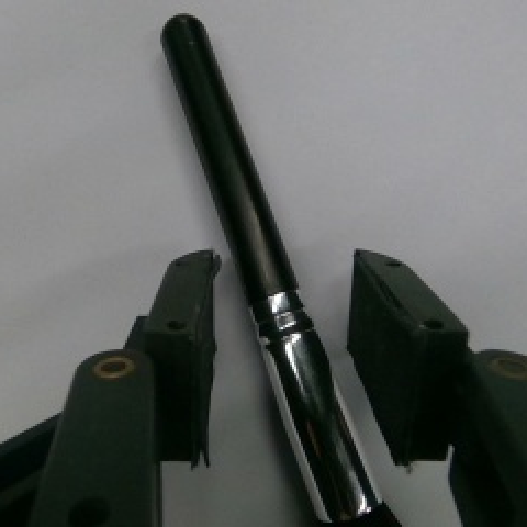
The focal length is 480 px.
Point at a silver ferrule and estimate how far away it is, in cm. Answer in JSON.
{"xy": [343, 495], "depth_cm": 9.3}
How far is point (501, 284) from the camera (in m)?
0.112
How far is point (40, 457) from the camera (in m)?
0.064
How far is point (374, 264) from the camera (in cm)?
8.6
